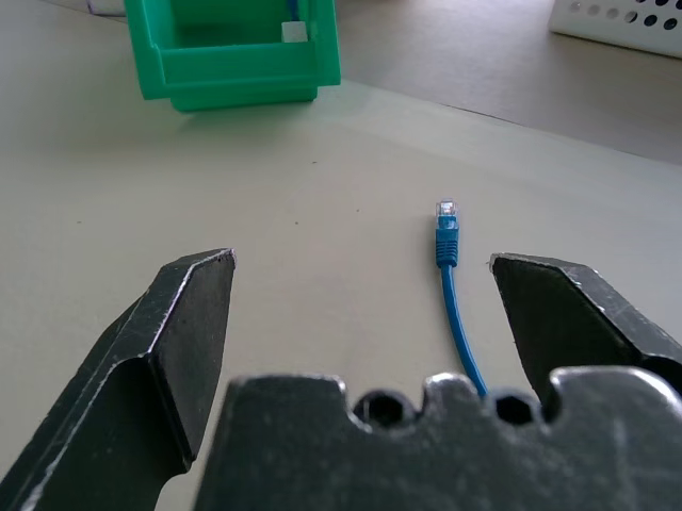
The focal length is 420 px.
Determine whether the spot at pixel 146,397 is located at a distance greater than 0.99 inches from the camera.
yes
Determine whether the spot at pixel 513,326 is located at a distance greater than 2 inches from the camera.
yes
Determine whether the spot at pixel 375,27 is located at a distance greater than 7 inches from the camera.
yes
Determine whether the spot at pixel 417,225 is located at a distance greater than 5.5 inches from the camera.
yes
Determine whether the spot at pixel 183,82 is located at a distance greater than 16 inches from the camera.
no
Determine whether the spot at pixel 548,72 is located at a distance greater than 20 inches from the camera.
no
